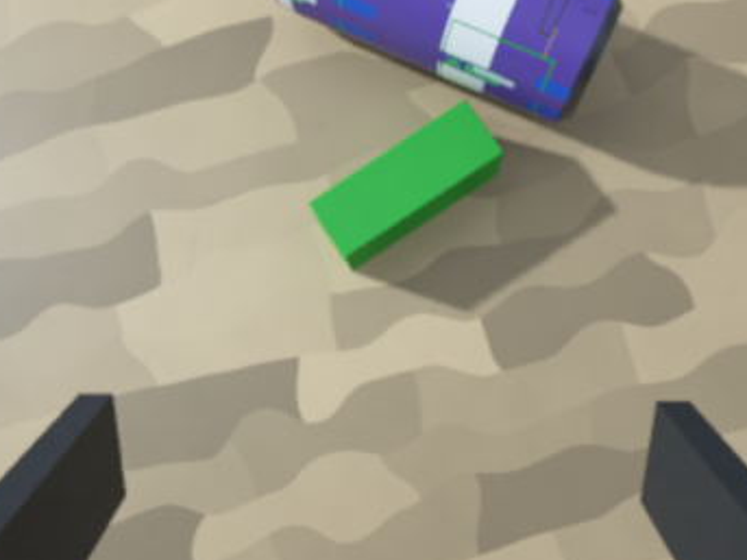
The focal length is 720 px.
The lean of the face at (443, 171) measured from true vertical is 90 deg.
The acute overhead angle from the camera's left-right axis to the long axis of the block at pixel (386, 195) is 34 deg.
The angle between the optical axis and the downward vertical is 12 deg.
